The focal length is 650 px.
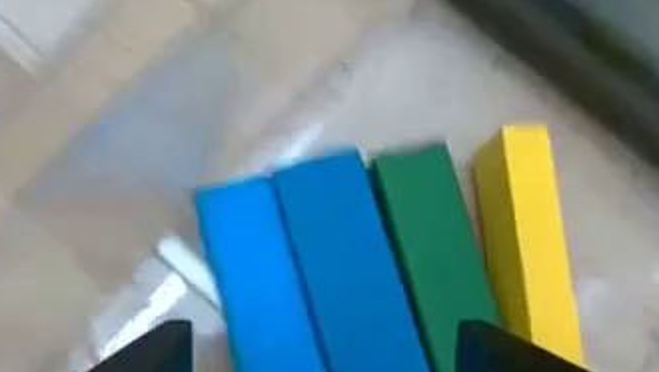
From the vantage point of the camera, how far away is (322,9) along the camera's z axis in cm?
24.3

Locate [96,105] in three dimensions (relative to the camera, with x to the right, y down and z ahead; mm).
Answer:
(-81, -28, 220)

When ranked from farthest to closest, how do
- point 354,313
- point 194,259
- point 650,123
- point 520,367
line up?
point 650,123 > point 194,259 > point 354,313 > point 520,367

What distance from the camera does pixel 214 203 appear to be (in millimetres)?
199

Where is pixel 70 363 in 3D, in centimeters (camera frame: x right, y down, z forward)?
(-8.2, 5.6, 19.6)

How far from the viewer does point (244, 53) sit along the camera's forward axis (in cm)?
23.4

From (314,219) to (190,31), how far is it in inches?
3.42

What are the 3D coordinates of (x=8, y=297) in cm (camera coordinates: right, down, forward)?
(-10.4, 3.6, 19.9)

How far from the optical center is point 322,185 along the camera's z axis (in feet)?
0.654

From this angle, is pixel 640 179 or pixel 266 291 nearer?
pixel 266 291

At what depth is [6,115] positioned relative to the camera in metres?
0.214

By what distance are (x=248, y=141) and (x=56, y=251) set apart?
2.92 inches

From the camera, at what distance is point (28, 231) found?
0.673ft

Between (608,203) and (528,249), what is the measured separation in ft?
0.172

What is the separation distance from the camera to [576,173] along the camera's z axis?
238 mm

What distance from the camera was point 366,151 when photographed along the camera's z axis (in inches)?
9.01

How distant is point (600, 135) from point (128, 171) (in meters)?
0.167

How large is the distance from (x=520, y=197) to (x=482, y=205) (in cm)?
2.0

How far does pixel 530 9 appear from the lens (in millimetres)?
237

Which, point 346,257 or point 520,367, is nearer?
point 520,367

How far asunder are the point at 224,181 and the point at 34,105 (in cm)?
7.1

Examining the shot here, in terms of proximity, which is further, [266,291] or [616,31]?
[616,31]

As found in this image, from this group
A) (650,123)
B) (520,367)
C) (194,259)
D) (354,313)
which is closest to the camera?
(520,367)
